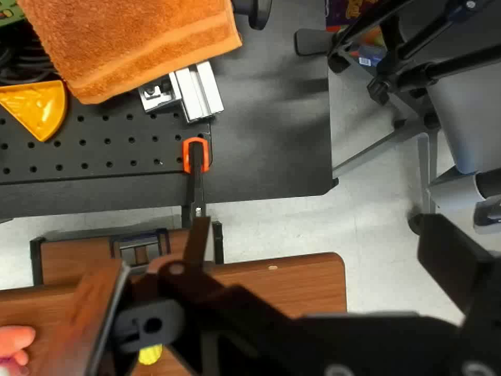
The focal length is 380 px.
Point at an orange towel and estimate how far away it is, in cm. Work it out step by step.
Pixel: (140, 47)
Endpoints: (45, 52), (227, 52)
Apparent size = 227 - 45 = 182 px
Physical size: about 17.1 cm
Distance = focal length * physical size / apparent size = 380 * 17.1 / 182 = 35.7 cm
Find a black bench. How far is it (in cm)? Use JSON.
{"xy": [270, 156], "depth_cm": 47.5}
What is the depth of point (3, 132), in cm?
40.9
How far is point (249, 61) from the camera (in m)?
0.47
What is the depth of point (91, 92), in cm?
37.2
